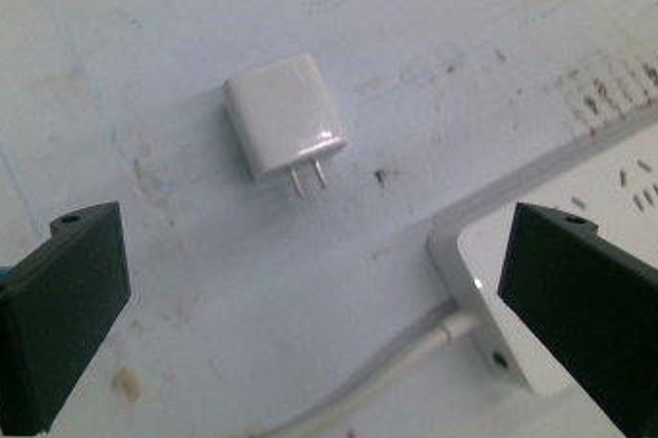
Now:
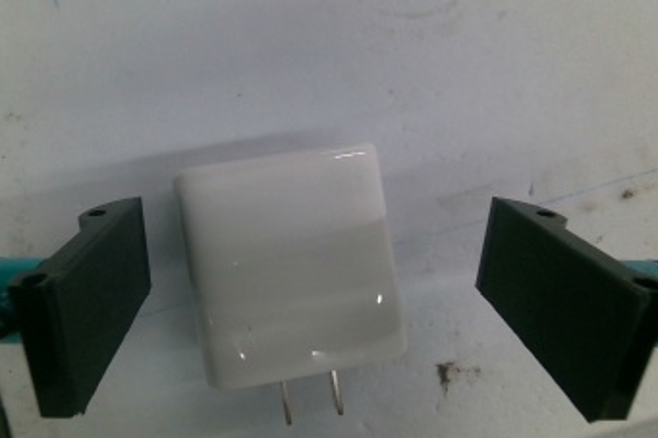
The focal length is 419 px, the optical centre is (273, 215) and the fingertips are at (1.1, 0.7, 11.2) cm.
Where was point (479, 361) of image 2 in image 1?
[396, 166]
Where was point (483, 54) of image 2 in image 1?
[359, 14]
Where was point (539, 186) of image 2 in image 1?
[404, 73]
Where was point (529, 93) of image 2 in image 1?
[387, 29]
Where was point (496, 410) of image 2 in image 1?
[412, 192]
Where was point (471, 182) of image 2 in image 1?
[369, 76]
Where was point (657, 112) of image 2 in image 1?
[454, 27]
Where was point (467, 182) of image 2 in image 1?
[367, 76]
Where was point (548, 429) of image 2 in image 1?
[442, 196]
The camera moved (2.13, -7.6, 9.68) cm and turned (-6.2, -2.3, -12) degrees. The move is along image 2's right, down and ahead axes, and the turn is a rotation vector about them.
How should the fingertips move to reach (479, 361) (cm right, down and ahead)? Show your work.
In image 1: (396, 166)
Lens distortion: small
Corrected for the turn = (396, 166) rotated by (6.2, 2.3, 12) degrees = (429, 148)
Shift in y = 148 - 361 = -213 px
Pixels from centre = 148 - 215 = -67 px
Depth = (focal length * move down - pixels from centre * move ahead) / shift = (419 * (-7.6) - (-67) * 9.68) / (-213) = (-3184.4 - (-648.56)) / (-213) = -2535.84 / (-213) = 11.9 cm
Right of the camera = (x - centre x) * depth / focal length = (479 - 273) * 11.9 / 419 = 5.9 cm
Down from the camera = (y - centre y) * depth / focal length = (361 - 215) * 11.9 / 419 = 4.1 cm
From the fingertips = (right, down, depth) - fingertips = (5.9, 4.1, 11.9) - (1.1, 0.7, 11.2) = (4.8, 3.4, 0.7) cm
Between the fingers? no
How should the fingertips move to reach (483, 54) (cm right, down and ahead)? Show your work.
In image 1: (359, 14)
Lens distortion: small
Corrected for the turn = (359, 14) rotated by (6.2, 2.3, 12) degrees = (430, -21)
Shift in y = -21 - 54 = -75 px
Pixels from centre = -21 - 215 = -236 px
Depth = (focal length * move down - pixels from centre * move ahead) / shift = (419 * (-7.6) - (-236) * 9.68) / (-75) = (-3184.4 - (-2284.48)) / (-75) = -899.92 / (-75) = 12.0 cm
Right of the camera = (x - centre x) * depth / focal length = (483 - 273) * 12.0 / 419 = 6.0 cm
Down from the camera = (y - centre y) * depth / focal length = (54 - 215) * 12.0 / 419 = -4.6 cm
From the fingertips = (right, down, depth) - fingertips = (6.0, -4.6, 12.0) - (1.1, 0.7, 11.2) = (4.9, -5.3, 0.8) cm
Between the fingers? no
